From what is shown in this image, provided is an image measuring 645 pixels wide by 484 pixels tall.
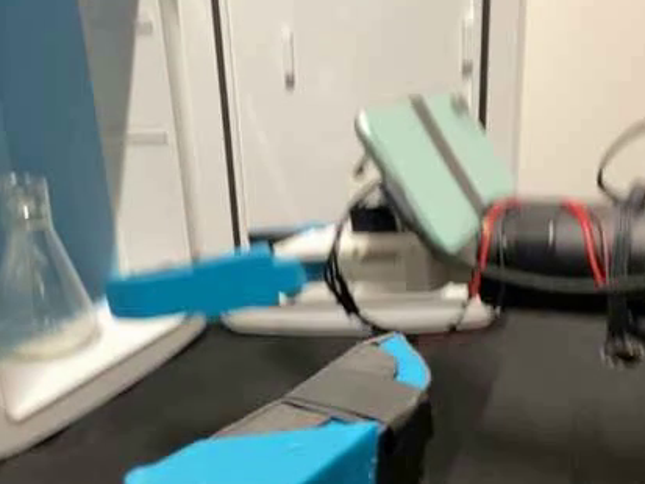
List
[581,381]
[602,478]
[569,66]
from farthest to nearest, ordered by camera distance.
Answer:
[569,66]
[581,381]
[602,478]

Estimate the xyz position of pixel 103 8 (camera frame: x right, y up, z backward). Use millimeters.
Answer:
(-179, 190, -581)

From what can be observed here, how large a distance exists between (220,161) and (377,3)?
17.5cm

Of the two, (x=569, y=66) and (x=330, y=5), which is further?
(x=569, y=66)

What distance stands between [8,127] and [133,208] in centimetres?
16.5

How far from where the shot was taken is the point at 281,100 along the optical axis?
1.894 feet

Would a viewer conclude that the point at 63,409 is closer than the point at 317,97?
Yes

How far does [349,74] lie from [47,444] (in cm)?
35.6

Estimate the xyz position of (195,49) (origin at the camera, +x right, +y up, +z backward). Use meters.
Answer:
(-0.103, 0.155, -0.572)

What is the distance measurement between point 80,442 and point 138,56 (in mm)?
313

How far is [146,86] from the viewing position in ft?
1.930

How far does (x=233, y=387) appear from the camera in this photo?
20.76 inches

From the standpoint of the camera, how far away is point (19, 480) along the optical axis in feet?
1.388

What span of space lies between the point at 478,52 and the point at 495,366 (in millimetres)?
241

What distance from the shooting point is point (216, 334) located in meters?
0.627

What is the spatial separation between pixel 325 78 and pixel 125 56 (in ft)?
0.555

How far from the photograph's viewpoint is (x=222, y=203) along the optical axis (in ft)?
1.979

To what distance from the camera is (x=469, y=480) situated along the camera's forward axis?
16.06 inches

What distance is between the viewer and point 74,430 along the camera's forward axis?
18.79 inches

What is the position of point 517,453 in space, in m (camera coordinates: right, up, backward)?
(0.120, -0.131, -0.432)

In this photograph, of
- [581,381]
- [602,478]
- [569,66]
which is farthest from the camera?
[569,66]

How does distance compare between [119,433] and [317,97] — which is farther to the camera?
[317,97]

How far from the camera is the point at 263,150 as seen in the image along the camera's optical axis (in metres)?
0.589
